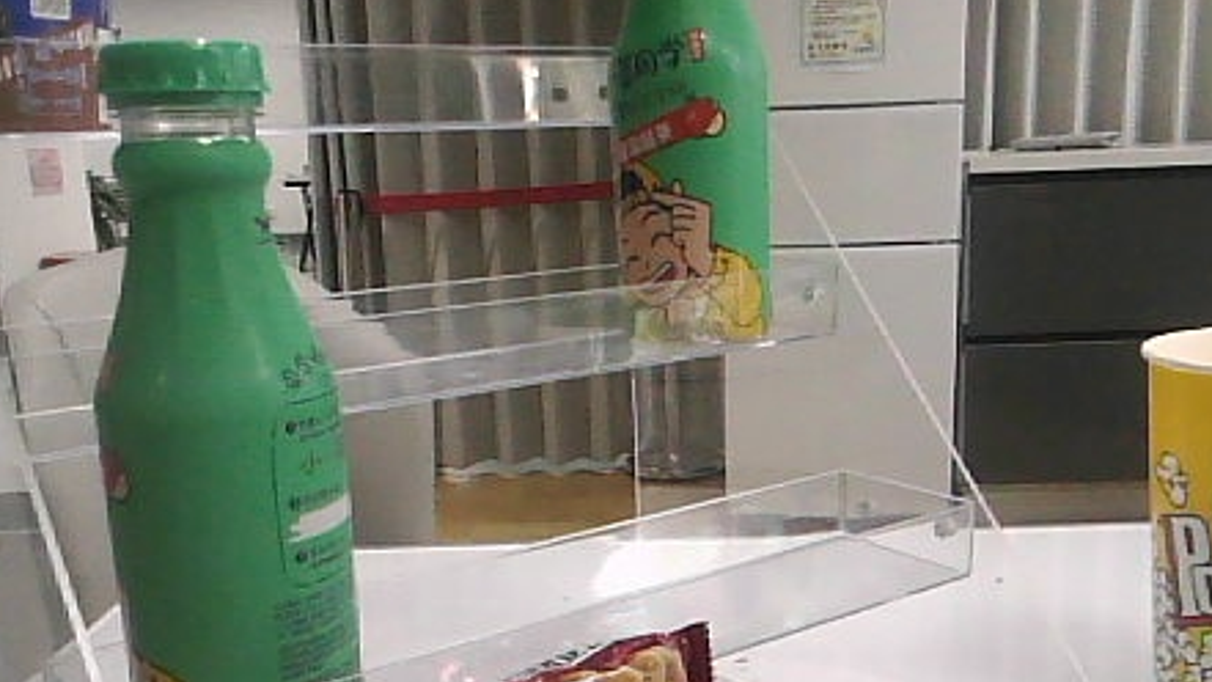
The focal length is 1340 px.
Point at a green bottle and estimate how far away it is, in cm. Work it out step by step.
Pixel: (221, 433)
Edge pixels: (97, 428), (337, 397)
Apparent size = √((337 − 97)² + (428 − 397)²) = 242 px
True size ≈ 6.3 cm
Depth = focal length × true size / apparent size = 1340 × 6.3 / 242 = 34.9 cm
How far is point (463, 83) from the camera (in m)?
0.554
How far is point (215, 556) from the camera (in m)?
0.365
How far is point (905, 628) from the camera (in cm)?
77.2
